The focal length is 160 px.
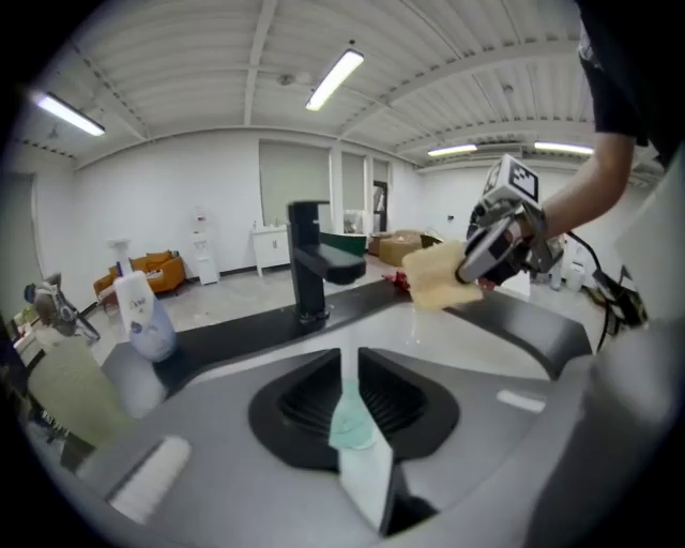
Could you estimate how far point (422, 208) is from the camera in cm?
498.1

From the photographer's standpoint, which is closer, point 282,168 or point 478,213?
point 478,213

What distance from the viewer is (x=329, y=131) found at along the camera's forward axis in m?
2.680

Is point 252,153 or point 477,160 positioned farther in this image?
point 477,160

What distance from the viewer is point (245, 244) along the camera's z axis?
2.696m

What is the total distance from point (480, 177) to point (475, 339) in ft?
17.237

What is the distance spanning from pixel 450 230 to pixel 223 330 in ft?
18.193

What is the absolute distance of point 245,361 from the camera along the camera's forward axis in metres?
0.177

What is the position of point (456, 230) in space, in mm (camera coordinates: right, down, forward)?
(3301, -1238, 4225)

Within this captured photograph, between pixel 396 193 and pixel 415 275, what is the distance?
4.961m

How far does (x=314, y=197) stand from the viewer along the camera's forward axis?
10.829 ft

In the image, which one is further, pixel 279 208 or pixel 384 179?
pixel 384 179

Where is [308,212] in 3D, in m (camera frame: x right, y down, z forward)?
(-0.050, -0.079, 0.204)

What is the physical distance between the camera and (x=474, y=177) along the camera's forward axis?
3.341 metres

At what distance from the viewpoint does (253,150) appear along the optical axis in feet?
7.546

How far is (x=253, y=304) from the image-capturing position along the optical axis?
1742mm

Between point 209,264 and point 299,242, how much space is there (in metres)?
2.989

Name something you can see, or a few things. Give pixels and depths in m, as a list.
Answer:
- cup (350, 420): 0.135 m
